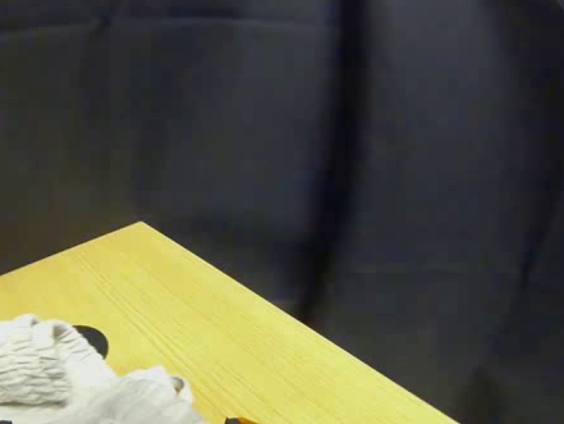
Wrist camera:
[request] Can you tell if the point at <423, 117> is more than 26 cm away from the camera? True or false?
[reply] true
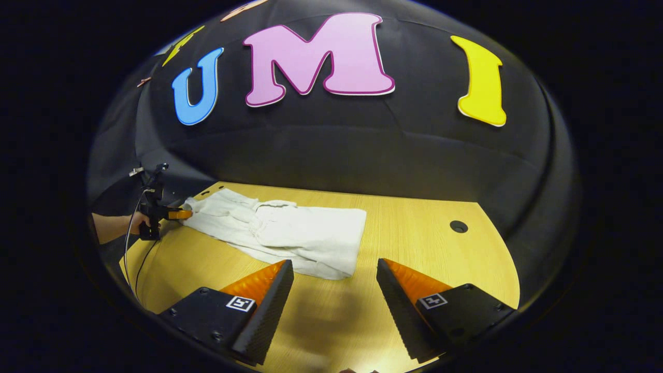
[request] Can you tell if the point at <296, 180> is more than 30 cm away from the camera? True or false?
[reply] true
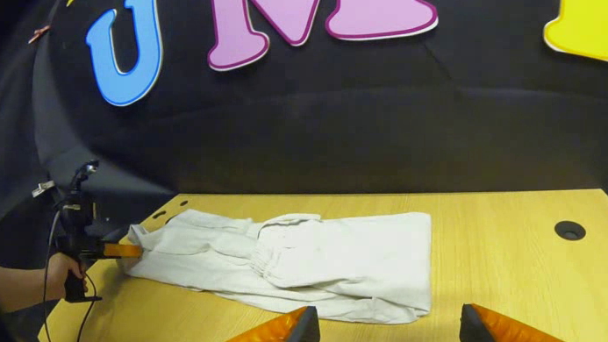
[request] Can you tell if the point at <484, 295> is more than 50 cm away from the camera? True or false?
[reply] false
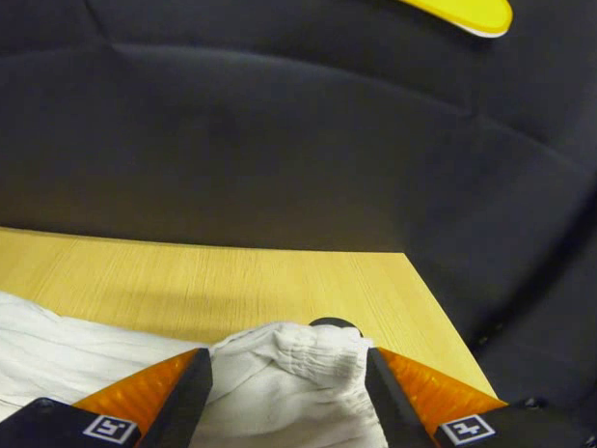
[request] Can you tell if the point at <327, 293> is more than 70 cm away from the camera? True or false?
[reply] false
